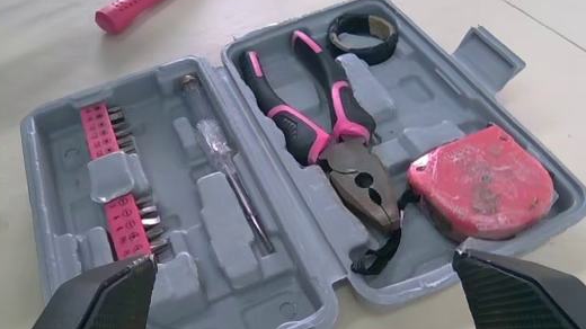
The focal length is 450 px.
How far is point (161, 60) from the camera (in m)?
0.323
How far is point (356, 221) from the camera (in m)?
0.214
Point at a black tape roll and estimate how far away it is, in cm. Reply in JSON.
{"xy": [375, 26], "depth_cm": 29.6}
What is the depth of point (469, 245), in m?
0.200
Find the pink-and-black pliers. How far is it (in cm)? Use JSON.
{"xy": [357, 174], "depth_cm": 22.6}
